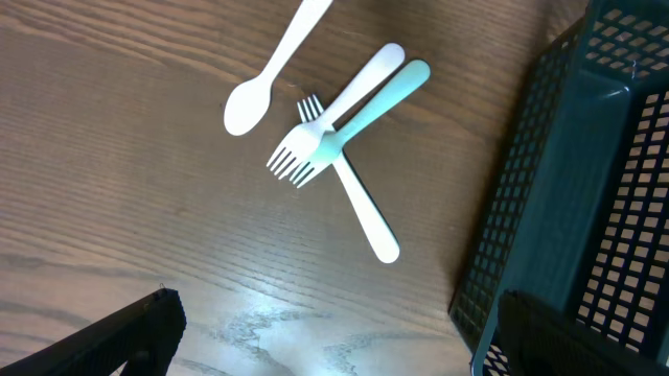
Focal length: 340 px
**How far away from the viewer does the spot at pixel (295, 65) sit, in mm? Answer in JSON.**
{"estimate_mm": 300}

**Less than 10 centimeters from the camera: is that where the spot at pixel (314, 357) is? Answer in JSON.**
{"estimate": false}

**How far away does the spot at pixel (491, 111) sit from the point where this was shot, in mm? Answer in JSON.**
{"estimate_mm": 311}

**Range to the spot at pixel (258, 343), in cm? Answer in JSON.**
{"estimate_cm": 30.0}

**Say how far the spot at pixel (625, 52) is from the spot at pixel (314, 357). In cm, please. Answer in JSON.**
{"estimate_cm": 37.2}

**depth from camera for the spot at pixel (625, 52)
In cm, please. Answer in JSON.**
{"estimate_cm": 27.9}

